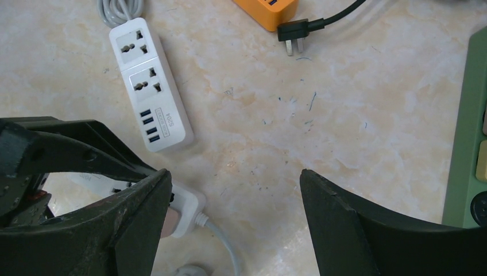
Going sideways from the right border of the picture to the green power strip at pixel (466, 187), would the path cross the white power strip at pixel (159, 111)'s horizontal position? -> No.
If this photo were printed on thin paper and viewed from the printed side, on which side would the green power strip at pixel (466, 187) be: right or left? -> Right.
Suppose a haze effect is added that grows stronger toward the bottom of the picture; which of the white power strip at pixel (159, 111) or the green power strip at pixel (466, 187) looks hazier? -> The green power strip.
